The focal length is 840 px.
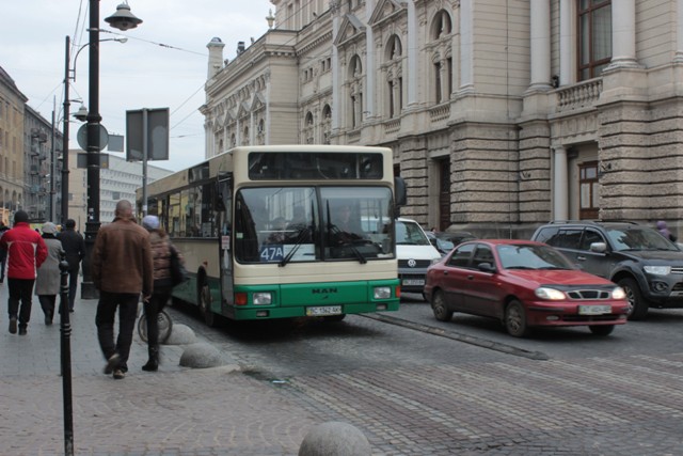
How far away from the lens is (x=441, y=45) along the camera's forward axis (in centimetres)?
3966

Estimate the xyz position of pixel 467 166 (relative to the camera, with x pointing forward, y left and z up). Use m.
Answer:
(35.72, -5.40, 2.64)

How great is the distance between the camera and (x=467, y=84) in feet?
118

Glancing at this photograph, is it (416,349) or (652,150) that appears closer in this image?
(416,349)

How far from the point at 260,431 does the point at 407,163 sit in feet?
116

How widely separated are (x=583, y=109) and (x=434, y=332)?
20.2 m

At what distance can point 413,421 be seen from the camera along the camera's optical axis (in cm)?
721

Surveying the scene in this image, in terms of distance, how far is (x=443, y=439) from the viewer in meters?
6.57

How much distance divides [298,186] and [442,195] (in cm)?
2872

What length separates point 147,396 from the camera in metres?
7.96

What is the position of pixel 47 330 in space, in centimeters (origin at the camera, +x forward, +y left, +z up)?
(1291, 454, -158)

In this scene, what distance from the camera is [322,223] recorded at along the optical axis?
12219 mm

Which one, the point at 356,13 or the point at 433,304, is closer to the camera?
the point at 433,304

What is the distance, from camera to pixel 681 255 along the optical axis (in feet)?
51.6

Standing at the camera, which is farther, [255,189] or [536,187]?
[536,187]

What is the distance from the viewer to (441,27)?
40250 millimetres

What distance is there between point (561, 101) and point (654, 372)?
81.2ft

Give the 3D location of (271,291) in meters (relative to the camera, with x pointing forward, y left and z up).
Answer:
(11.95, 1.00, -0.90)

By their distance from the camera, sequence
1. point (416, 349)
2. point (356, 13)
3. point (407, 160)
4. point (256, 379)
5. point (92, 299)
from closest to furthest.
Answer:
1. point (256, 379)
2. point (416, 349)
3. point (92, 299)
4. point (407, 160)
5. point (356, 13)

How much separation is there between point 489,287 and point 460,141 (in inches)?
922

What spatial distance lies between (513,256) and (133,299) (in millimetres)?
6832

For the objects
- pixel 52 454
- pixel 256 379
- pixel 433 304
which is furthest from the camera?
pixel 433 304

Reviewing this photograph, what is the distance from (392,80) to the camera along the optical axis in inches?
1766
